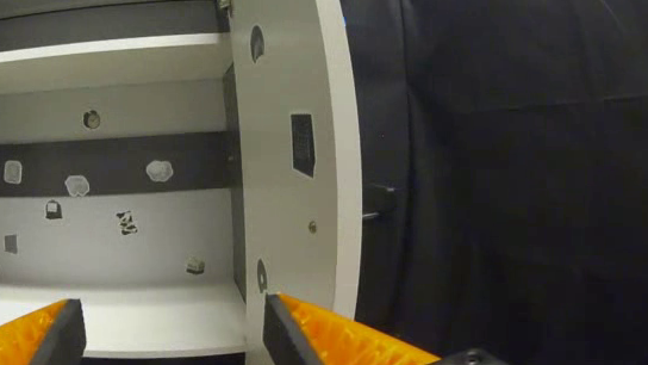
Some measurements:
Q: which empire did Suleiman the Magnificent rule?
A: The Ottoman Empire
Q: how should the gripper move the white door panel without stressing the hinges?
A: Swing it slowly along its hinge arc.
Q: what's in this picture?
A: A wrist-camera view of an open white cabinet with patches stuck on its back and door, black fabric to the right, and orange-padded gripper fingers at the bottom.
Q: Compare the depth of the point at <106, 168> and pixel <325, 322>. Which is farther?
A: point at <106, 168>
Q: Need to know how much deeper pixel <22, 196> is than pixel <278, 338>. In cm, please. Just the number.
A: 44.2
